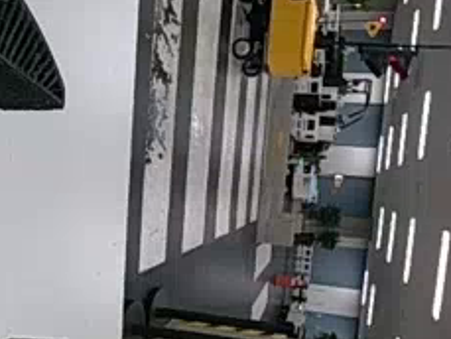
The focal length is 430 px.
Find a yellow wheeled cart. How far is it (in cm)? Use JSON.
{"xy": [292, 32], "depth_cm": 388.0}
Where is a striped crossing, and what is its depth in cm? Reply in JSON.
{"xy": [193, 176], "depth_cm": 323.7}
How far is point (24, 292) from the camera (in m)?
0.374
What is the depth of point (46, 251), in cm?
40.0
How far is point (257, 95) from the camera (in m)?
5.340
